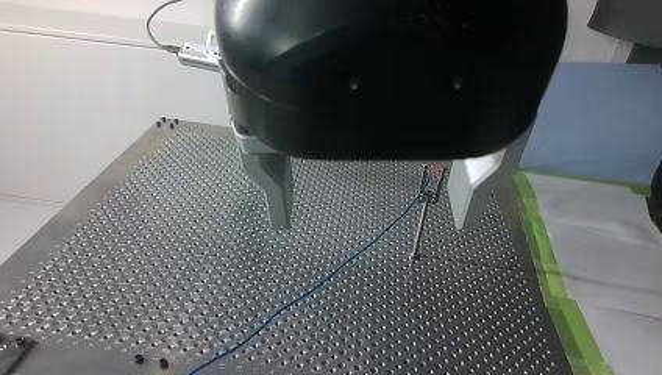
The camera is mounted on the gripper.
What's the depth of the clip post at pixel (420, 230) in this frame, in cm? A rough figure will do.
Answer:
The clip post at pixel (420, 230) sits about 75 cm away.
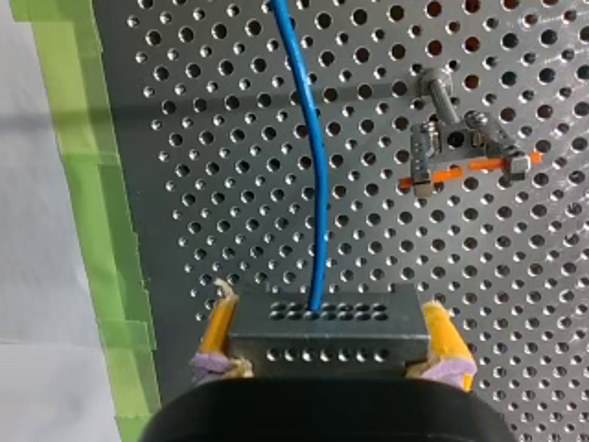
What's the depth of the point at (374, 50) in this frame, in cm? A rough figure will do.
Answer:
The point at (374, 50) sits about 31 cm away.
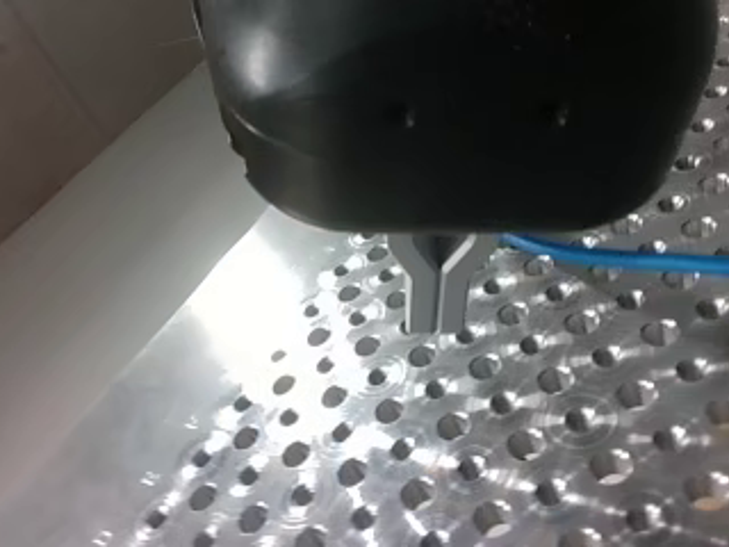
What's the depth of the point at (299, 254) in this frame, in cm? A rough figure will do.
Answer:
The point at (299, 254) sits about 26 cm away.
